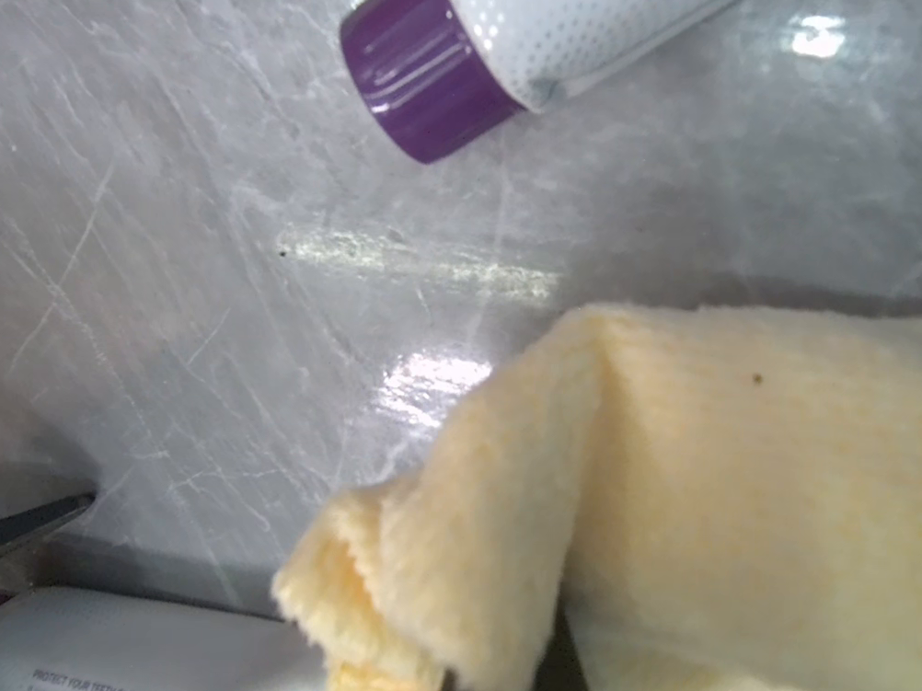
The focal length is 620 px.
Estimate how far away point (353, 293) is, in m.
0.14
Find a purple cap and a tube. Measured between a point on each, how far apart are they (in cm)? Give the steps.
Purple cap: pixel (432, 94), depth ~ 9.1 cm
Tube: pixel (193, 688), depth ~ 15.1 cm
Gap in the image plane ~ 13.7 cm
Depth gap = 15.1 - 9.1 = 6.0 cm
Total distance = sqrt(gap in the image plane**2 + depth gap**2) = sqrt(13.7**2 + 6.0**2) = 15.0 cm
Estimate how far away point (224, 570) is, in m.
0.17
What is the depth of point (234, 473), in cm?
15.8
